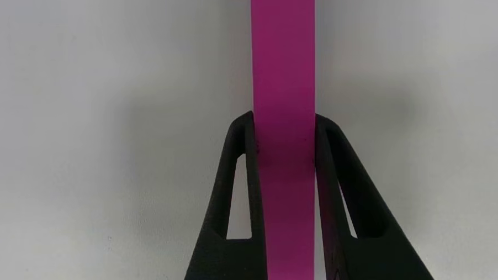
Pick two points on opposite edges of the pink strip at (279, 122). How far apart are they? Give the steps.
True size ≈ 1.8 cm
Endpoints: (254, 122), (314, 122)
Size in pixels = 314 - 254 = 60 px
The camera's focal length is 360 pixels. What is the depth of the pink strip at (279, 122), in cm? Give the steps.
Distance from the camera = focal length * true size / size in pixels = 360 * 1.8 / 60 = 10.8 cm
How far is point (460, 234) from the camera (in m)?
0.134
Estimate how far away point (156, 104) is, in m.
0.128
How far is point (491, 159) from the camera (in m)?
0.130
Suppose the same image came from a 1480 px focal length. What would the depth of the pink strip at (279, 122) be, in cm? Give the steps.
Distance from the camera = focal length * true size / size in pixels = 1480 * 1.8 / 60 = 44.4 cm
